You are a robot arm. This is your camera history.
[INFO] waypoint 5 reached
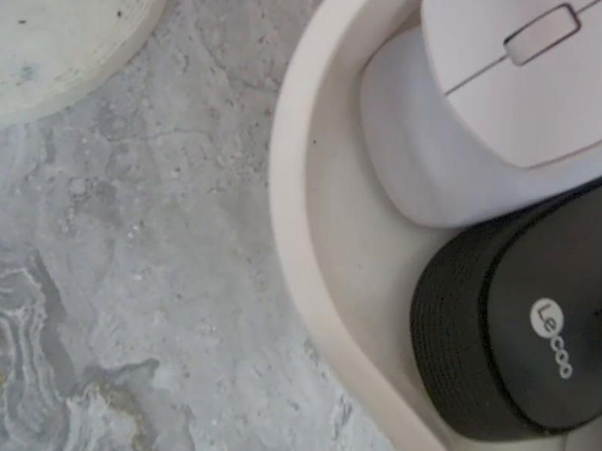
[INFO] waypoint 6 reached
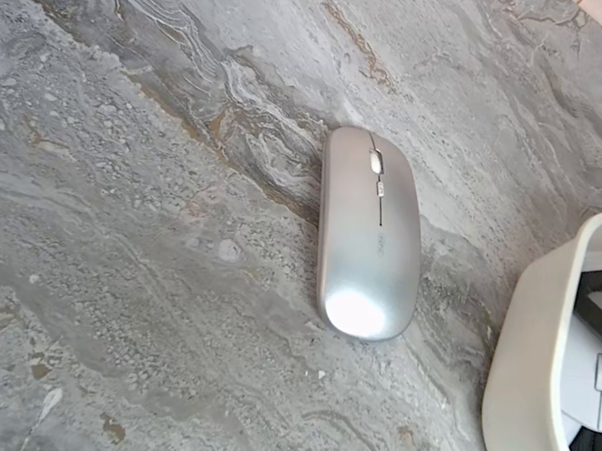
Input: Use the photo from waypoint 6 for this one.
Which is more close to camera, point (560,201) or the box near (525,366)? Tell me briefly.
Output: It looks like the box near (525,366) is nearer.
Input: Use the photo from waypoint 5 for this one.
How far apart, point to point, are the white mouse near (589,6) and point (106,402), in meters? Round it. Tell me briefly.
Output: Just about 0.15 meters.
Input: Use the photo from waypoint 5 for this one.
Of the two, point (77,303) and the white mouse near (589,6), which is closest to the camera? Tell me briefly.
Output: The white mouse near (589,6), it seems.
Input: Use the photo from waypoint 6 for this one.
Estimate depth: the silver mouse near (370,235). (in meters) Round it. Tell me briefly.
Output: 0.25 meters or so.
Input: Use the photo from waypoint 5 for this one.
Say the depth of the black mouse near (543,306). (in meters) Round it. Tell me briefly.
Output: Its depth is about 0.14 meters.
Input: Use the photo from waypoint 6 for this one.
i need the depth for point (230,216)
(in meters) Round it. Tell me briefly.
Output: 0.26 meters or so.
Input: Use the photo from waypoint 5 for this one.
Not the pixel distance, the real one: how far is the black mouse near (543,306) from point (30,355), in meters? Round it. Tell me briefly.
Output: It's about 0.14 meters.
